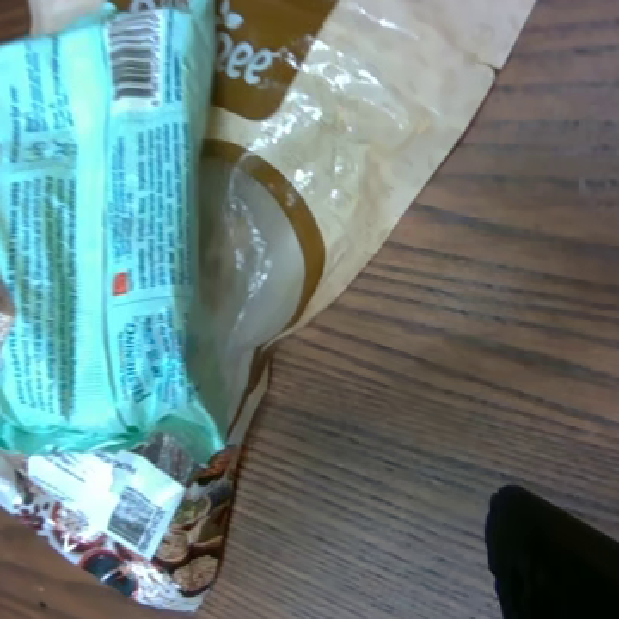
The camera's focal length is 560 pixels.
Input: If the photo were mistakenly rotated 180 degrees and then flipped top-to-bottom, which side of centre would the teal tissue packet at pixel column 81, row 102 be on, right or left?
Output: Right.
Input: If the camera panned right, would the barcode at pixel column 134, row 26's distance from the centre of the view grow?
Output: Yes.
